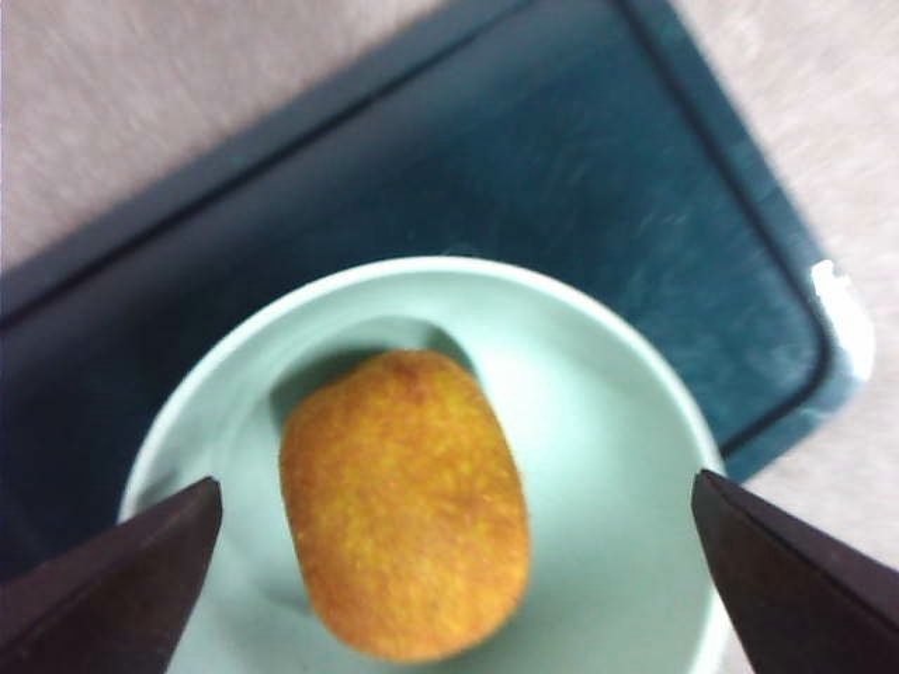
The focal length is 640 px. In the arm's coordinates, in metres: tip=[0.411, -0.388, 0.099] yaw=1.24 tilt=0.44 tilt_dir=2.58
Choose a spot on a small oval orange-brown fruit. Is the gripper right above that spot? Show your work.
Small oval orange-brown fruit: pixel (405, 506)
Where the gripper would land: (457, 479)
Error right in the image ~ -0.011 m
Error up in the image ~ -0.005 m
Image right, in the arm's axes = (cos(yaw), sin(yaw)) = (cos(1.24), sin(1.24)) = (0.325, 0.946)
Image up, in the arm's axes = (-sin(yaw), cos(yaw)) = (-0.946, 0.325)
Move = error right * image right + error up * image up = -0.011 * (0.325, 0.946) + (-0.005) * (-0.946, 0.325) = (0.001, -0.012) m
Goal = tip + move = (0.411, -0.388) + (0.001, -0.012) = (0.412, -0.400) m
Distance to move = sqrt(0.001**2 + (-0.012)**2) = 0.012 m
Lined up (within 0.02 m)? 0.012 < 0.02, so yes
